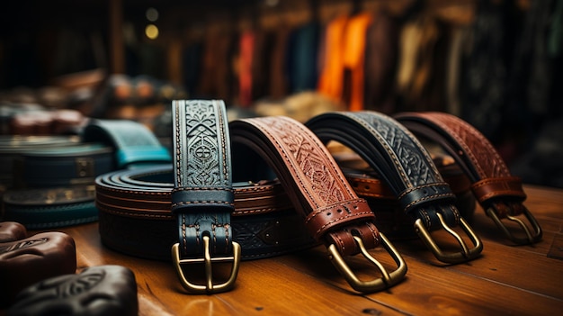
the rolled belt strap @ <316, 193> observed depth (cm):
46
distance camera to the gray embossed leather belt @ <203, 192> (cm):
46
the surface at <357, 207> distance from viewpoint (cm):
46
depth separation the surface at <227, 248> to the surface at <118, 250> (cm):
7
